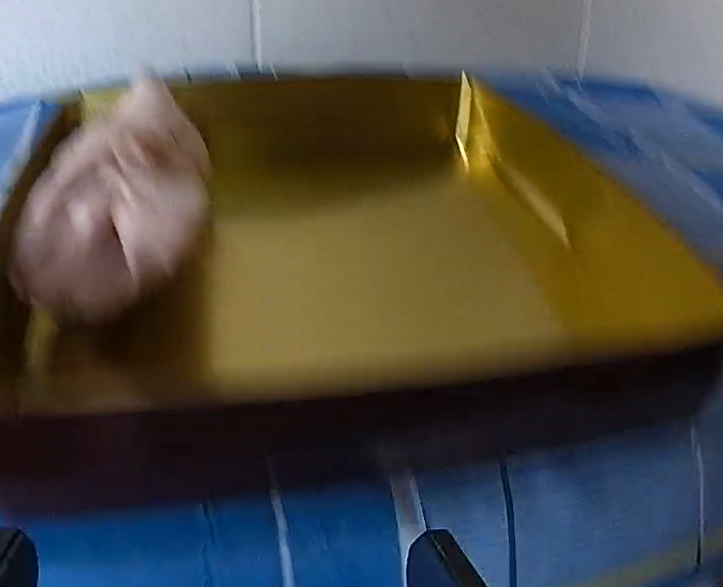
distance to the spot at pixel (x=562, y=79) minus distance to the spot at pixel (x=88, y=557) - 529mm
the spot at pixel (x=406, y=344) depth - 266mm
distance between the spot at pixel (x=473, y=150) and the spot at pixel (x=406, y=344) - 210mm
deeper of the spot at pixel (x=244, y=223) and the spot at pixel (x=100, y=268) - the spot at pixel (x=244, y=223)
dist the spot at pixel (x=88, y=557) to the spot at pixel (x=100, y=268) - 122mm
